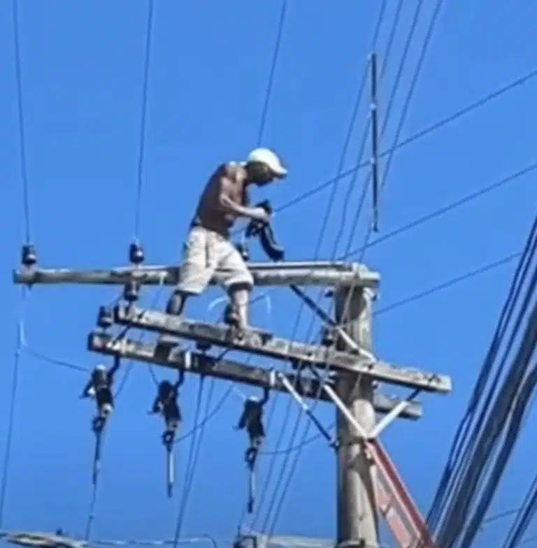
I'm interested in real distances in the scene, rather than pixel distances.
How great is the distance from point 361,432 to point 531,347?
25.4 ft

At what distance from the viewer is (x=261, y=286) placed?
20641 mm

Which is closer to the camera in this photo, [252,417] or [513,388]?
[513,388]

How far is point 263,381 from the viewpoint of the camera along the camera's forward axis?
800 inches

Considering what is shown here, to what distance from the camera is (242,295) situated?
20.2m

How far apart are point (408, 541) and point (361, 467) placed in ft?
2.66

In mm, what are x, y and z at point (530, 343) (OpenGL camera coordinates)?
(1289, -343, -12484)

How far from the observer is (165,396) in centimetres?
2069

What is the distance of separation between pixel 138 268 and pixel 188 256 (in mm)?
526

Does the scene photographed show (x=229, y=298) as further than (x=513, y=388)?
Yes

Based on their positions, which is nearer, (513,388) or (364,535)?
(513,388)

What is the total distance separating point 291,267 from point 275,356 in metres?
0.93

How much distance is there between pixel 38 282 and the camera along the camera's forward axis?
69.2 feet

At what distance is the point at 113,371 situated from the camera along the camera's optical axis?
20906mm

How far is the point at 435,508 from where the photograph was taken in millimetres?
15031

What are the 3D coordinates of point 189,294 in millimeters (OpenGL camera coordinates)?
(-629, -164, -20109)

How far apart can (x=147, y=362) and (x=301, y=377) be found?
1.24 m

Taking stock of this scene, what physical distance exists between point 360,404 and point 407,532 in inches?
45.0

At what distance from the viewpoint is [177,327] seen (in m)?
19.7

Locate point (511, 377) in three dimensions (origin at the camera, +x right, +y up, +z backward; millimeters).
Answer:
(1232, -526, -12852)

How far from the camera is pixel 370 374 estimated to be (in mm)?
20203
